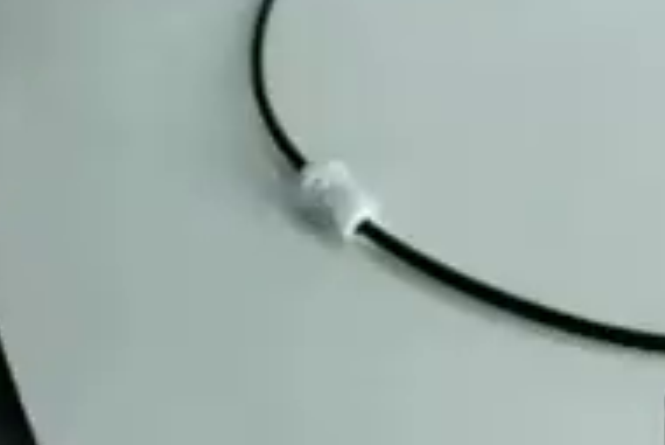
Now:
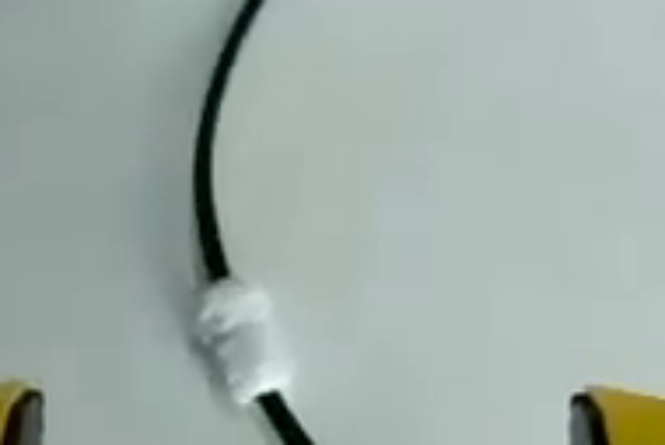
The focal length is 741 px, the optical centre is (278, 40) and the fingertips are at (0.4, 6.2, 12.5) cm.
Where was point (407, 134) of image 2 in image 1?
[402, 69]
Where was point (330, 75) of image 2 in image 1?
[338, 56]
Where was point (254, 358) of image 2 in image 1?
[348, 203]
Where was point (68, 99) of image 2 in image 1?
[140, 105]
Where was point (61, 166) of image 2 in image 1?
[152, 145]
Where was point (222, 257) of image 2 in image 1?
[301, 157]
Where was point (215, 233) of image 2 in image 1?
[290, 144]
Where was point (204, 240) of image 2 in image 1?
[284, 152]
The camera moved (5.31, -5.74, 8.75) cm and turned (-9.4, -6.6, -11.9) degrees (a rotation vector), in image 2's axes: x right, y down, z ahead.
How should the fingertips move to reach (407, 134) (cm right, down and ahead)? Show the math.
Same point in image 1: (402, 69)
Lens distortion: small
With the camera's turn undone = (402, 69) rotated by (9.4, 6.6, 11.9) degrees = (496, -18)
Parallax in y = -18 - 134 = -152 px
Pixels from centre = -18 - 40 = -58 px
Depth = (focal length * move down - pixels from centre * move ahead) / parallax = (741 * (-5.74) - (-58) * 8.75) / (-152) = (-4253.34 - (-507.5)) / (-152) = -3745.84 / (-152) = 24.6 cm
Right of the camera = (x - centre x) * depth / focal length = (407 - 278) * 24.6 / 741 = 4.3 cm
Down from the camera = (y - centre y) * depth / focal length = (134 - 40) * 24.6 / 741 = 3.1 cm
From the fingertips = (right, down, depth) - fingertips = (4.3, 3.1, 24.6) - (0.4, 6.2, 12.5) = (3.9, -3.1, 12.1) cm
Would the fingertips close on that exact spot? no
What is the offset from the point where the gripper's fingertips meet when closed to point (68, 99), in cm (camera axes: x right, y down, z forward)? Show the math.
Same point in image 1: (140, 105)
Lens distortion: small
With the camera's turn undone = (140, 105) rotated by (9.4, 6.6, 11.9) degrees = (229, -37)
Parallax in x = 229 - 68 = 161 px
Pixels from centre = 229 - 278 = -49 px
Depth = (focal length * move right - pixels from centre * move ahead) / parallax = (741 * 5.31 - (-49) * 8.75) / 161 = (3934.71 - (-428.75)) / 161 = 4363.46 / 161 = 27.1 cm
Right of the camera ≈ -7.9 cm
Down from the camera ≈ 2.2 cm
From the fingertips = (right, down, depth) - fingertips = (-7.9, 2.2, 27.1) - (0.4, 6.2, 12.5) = (-8.3, -4.0, 14.6) cm
Would the fingertips close on that exact spot? no
